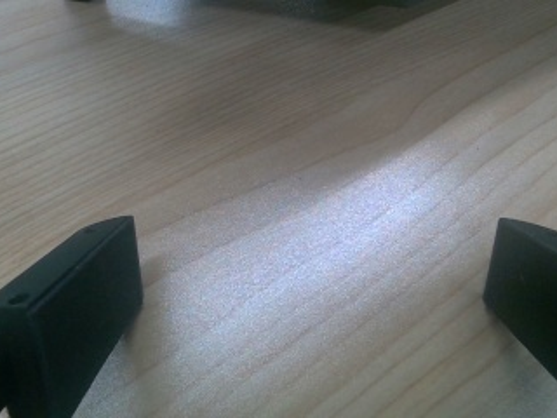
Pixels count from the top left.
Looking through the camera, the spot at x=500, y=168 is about 15 cm away.
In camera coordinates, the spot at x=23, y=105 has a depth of 17 cm.
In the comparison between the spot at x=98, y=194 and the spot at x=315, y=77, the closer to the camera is the spot at x=98, y=194.
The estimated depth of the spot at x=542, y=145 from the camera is 15 cm.
